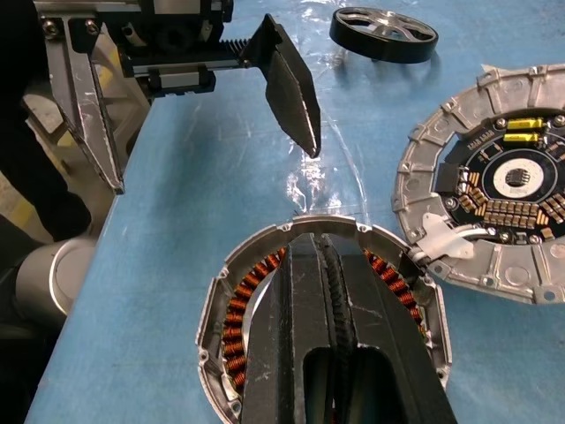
The camera sees point (497, 401) at a depth of 134 mm.
The camera sees the rotor at (384, 34) at a depth of 259 mm.
The camera sees point (486, 356) at a depth of 144 mm.
The camera sees point (515, 339) at a depth of 146 mm.
